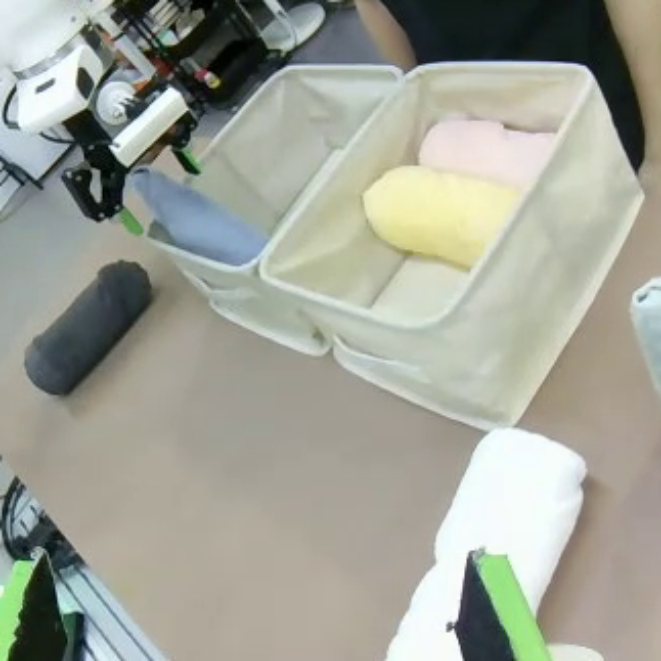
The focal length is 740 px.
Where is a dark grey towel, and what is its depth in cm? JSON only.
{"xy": [62, 355], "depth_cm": 96.3}
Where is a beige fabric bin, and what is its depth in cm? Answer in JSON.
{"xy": [467, 344], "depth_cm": 51.0}
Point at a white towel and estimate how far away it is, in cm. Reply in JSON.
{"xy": [516, 502], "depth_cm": 46.4}
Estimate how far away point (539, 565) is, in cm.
44.5
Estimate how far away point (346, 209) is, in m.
0.687
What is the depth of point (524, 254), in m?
0.517
